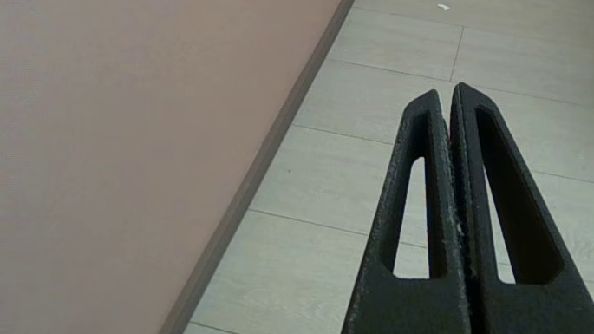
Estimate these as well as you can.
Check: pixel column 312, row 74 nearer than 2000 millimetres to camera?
yes
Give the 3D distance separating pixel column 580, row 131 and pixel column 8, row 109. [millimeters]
The distance is about 896 millimetres.
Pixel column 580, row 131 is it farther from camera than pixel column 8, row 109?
yes
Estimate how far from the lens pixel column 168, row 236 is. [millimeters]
The depth is 737 millimetres.
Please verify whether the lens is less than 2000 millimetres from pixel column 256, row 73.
yes
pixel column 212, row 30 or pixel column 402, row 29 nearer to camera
Pixel column 212, row 30 is closer to the camera.
